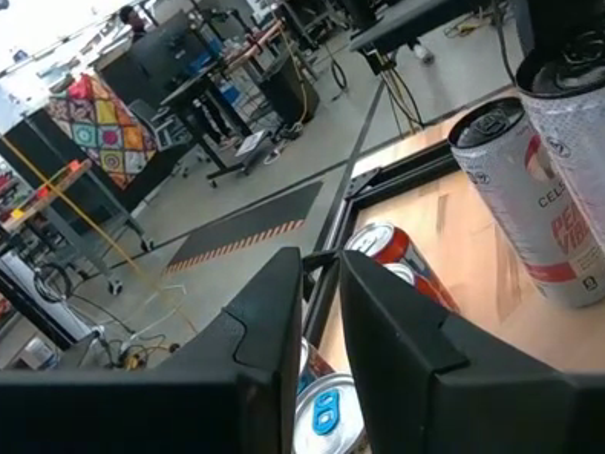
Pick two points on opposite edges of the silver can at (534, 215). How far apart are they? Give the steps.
True span: about 16.0 cm
Edge pixels: (476, 110), (584, 304)
Span in pixels = sqrt((584 - 476)^2 + (304 - 110)^2) = 222 px
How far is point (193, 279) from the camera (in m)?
3.272
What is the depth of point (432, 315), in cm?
7.3
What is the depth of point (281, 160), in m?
4.107
